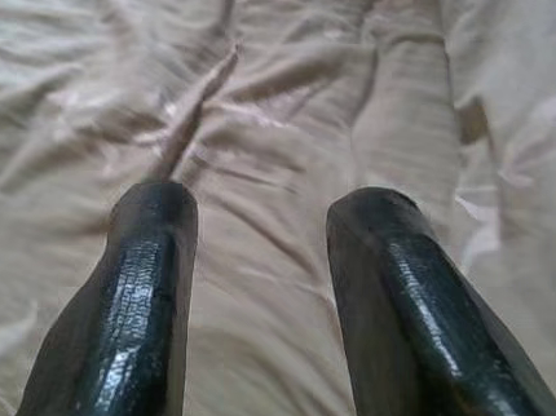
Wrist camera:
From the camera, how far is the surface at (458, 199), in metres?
It's roughly 0.395 m from the lens.

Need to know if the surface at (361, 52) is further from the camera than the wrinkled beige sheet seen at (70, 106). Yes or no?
yes

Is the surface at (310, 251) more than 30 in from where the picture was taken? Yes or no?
no

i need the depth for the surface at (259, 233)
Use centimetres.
It's about 40.1 cm away.

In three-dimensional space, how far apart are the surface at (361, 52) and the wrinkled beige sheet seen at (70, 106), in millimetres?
Roughly 284 mm in a straight line.

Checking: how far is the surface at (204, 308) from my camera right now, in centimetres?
Somewhere near 36.7 cm.

